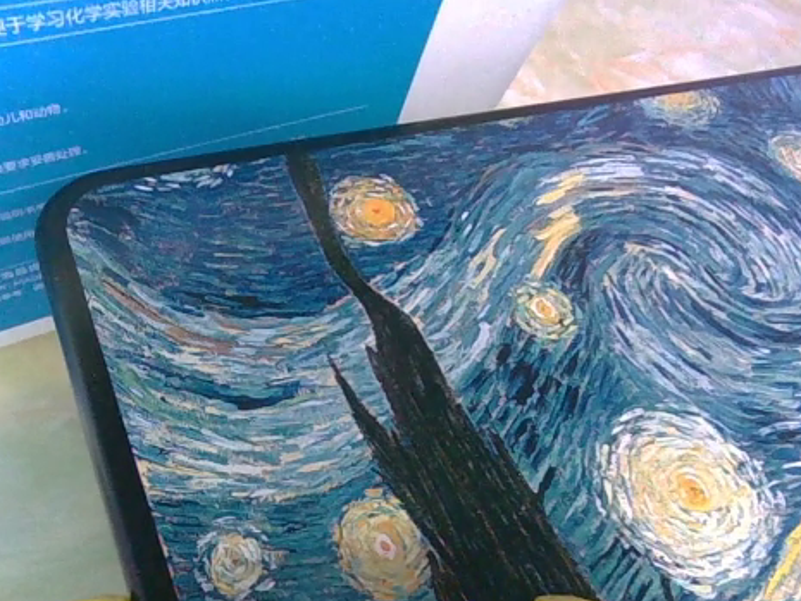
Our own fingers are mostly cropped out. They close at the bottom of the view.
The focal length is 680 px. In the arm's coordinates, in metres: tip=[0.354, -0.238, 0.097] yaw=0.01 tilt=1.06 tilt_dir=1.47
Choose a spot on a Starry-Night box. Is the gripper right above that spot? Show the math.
Starry-Night box: pixel (462, 396)
Spot straight below the gripper: (331, 589)
Offset right in the picture: about 0.020 m
Offset up in the picture: about 0.031 m
Picture right, in the arm's axes = (cos(yaw), sin(yaw)) = (cos(0.01), sin(0.01)) = (1.000, 0.010)
Picture up, in the arm's axes = (-sin(yaw), cos(yaw)) = (-0.010, 1.000)
Move = offset right * picture right + offset up * picture up = 0.020 * (1.000, 0.010) + 0.031 * (-0.010, 1.000) = (0.020, 0.031) m
Goal = tip + move = (0.354, -0.238) + (0.020, 0.031) = (0.374, -0.207) m
Length of the move = sqrt(0.020^2 + 0.031^2) = 0.037 m
Lined up (within 0.02 m)? 0.037 >= 0.02, so no
